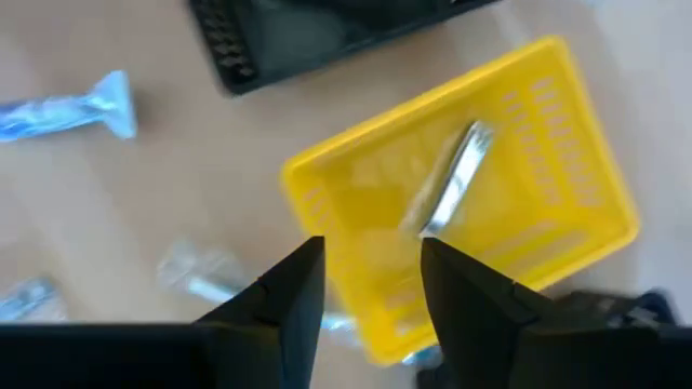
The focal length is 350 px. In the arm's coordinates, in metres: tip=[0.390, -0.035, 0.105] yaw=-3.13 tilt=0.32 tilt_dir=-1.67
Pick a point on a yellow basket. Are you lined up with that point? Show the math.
Yellow basket: pixel (465, 205)
Where the gripper would land: (355, 214)
Gap right in the image: about 0.071 m
Gap up in the image: about 0.005 m
Image right, in the arm's axes = (cos(yaw), sin(yaw)) = (cos(-3.13), sin(-3.13)) = (-1.000, -0.012)
Image up, in the arm's axes = (-sin(yaw), cos(yaw)) = (0.012, -1.000)
Move = gap right * image right + gap up * image up = 0.071 * (-1.000, -0.012) + 0.005 * (0.012, -1.000) = (-0.071, -0.006) m
New position = tip + move = (0.390, -0.035) + (-0.071, -0.006) = (0.319, -0.041) m
Distance to move = sqrt((-0.071)^2 + (-0.006)^2) = 0.071 m
Lined up (within 0.02 m)? 0.071 >= 0.02, so no
